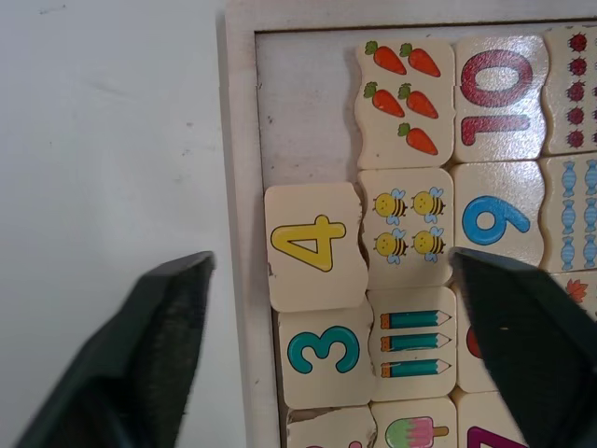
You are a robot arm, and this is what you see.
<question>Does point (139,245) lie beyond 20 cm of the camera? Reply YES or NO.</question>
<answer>NO.</answer>
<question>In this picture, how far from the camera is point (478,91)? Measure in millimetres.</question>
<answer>Point (478,91) appears at a camera distance of 107 mm.</answer>
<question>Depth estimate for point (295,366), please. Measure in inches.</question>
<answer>Looking through the camera, point (295,366) is about 4.3 in away.</answer>
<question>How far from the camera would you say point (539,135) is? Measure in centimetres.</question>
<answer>Along the camera's viewing axis, point (539,135) is 10.9 cm out.</answer>
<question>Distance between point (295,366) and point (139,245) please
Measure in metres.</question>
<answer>Point (139,245) lies at a distance from point (295,366) of about 0.059 m.</answer>
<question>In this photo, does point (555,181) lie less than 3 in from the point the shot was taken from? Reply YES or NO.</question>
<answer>NO.</answer>
